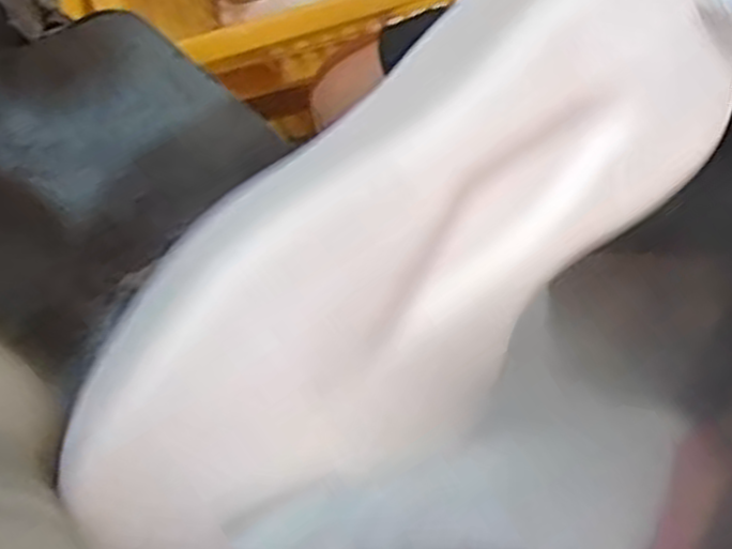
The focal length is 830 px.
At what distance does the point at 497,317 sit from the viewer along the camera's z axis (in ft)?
0.898

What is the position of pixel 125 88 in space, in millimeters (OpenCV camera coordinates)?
(-134, -108, 516)

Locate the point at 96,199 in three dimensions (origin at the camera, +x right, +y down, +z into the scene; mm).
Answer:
(-175, -51, 606)

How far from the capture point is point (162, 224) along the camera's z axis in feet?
2.120

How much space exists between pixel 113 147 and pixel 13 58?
0.325 feet

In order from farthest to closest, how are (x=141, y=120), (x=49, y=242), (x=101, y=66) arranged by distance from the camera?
(x=49, y=242)
(x=141, y=120)
(x=101, y=66)

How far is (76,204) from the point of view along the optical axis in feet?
1.986

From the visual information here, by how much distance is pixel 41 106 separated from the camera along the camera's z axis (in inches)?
20.17

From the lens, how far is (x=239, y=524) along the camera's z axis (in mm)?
256

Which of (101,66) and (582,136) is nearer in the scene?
(582,136)

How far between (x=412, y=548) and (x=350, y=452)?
35 millimetres

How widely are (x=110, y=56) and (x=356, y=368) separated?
0.304 metres

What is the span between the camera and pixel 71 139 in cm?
54.8

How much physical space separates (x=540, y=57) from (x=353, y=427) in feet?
0.416

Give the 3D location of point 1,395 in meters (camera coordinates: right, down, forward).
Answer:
(-0.095, 0.032, 0.249)

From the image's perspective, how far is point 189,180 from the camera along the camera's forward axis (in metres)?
0.614

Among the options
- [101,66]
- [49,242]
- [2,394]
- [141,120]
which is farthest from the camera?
[49,242]

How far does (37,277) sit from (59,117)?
14.9cm

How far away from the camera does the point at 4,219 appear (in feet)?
1.938

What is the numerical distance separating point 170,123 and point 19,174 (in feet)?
0.319

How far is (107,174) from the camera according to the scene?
586 millimetres

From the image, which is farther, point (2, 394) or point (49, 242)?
point (49, 242)

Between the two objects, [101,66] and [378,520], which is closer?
[378,520]
